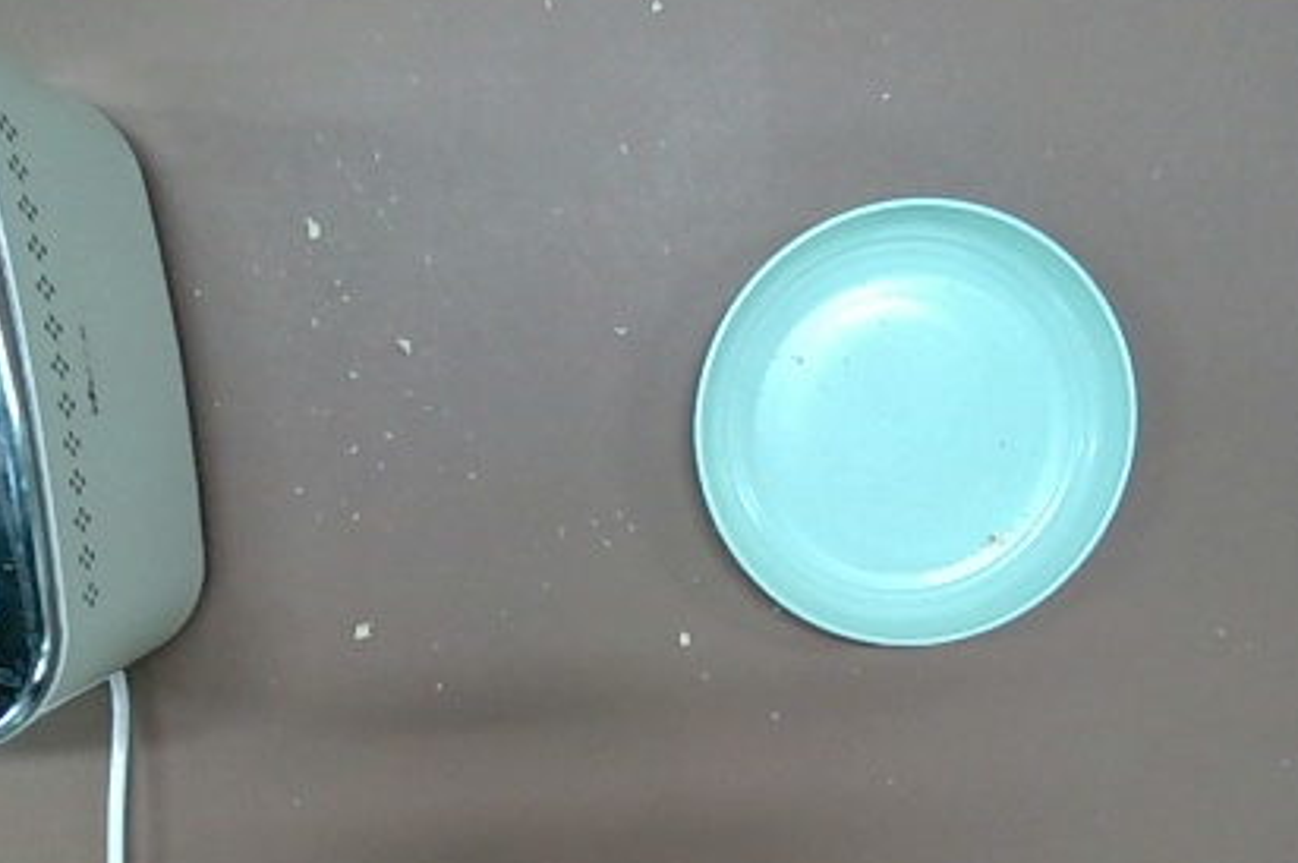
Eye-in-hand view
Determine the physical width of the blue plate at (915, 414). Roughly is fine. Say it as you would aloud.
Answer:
One hundred ninety-seven millimetres
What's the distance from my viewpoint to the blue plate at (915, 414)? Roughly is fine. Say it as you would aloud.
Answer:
Five hundred fifty-eight millimetres
